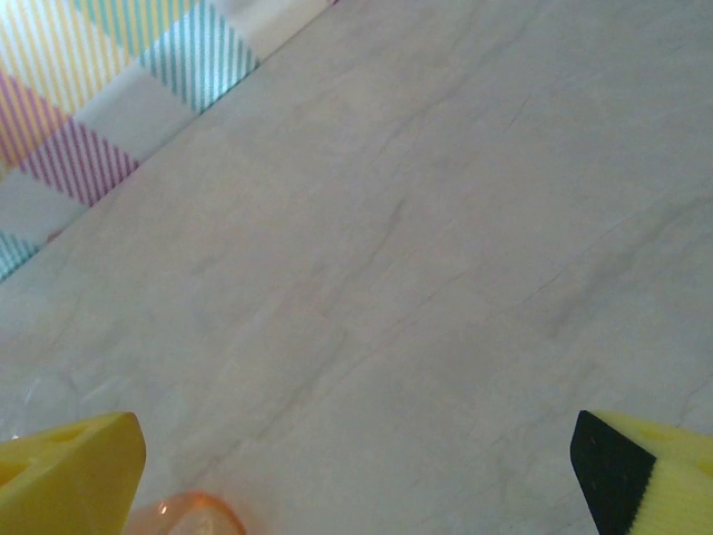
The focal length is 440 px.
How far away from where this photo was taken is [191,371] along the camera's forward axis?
32.8 cm

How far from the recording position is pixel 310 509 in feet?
0.804

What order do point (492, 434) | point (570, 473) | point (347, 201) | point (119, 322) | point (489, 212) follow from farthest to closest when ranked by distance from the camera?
1. point (119, 322)
2. point (347, 201)
3. point (489, 212)
4. point (492, 434)
5. point (570, 473)

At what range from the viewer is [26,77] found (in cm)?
38.3

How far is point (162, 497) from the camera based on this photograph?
0.297 metres

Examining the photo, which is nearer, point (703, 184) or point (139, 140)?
point (703, 184)

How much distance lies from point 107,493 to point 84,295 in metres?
0.419

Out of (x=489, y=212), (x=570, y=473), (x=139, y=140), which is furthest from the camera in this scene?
(x=139, y=140)

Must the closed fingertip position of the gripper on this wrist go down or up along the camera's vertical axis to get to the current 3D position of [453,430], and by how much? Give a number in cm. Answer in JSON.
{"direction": "down", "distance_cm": 4.8}

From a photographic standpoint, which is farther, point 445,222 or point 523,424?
point 445,222

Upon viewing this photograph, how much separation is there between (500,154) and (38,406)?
452 mm

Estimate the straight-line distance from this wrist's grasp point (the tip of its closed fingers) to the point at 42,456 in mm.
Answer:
56

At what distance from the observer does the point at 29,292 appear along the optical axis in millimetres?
492

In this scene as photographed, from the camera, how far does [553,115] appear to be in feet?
0.869

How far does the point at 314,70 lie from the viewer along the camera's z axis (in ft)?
1.294

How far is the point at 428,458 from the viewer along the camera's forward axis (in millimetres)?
226

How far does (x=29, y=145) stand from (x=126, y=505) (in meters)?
0.469

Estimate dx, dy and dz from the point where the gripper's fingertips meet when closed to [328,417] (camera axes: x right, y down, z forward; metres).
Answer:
(-0.015, 0.053, 0.168)

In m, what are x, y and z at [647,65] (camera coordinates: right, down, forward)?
(0.170, -0.117, 0.249)

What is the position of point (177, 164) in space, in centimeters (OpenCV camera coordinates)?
(-17.7, -10.6, 44.4)

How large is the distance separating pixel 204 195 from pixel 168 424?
19.9 cm

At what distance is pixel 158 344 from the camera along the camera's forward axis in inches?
14.01

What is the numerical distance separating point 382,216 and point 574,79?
145 millimetres

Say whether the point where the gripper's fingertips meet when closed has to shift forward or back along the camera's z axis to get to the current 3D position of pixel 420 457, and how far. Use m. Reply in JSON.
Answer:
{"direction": "forward", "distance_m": 0.135}

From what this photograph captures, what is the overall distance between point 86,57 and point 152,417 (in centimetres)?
31.8

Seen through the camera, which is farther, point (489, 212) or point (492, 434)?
point (489, 212)

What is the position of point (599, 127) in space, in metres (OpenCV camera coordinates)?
(0.142, -0.081, 0.248)
